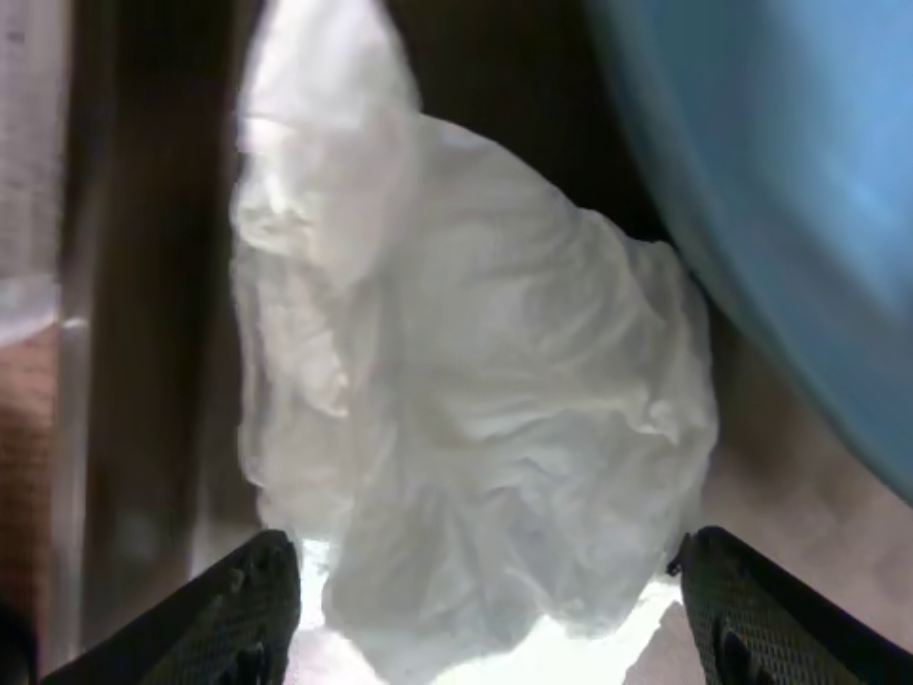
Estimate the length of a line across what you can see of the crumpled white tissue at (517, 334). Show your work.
Real span ≈ 7.2 cm
Endpoints: (241, 347), (709, 325)
Span in pixels = sqrt((709 - 241)^2 + (347 - 325)^2) = 469 px
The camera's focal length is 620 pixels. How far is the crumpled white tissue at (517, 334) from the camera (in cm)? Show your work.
Depth = focal length * real span / span in pixels = 620 * 7.2 / 469 = 9.5 cm
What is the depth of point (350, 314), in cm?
8.8
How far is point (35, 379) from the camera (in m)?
0.097
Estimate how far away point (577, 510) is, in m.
0.089
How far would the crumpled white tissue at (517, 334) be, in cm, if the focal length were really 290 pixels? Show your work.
Depth = focal length * real span / span in pixels = 290 * 7.2 / 469 = 4.5 cm
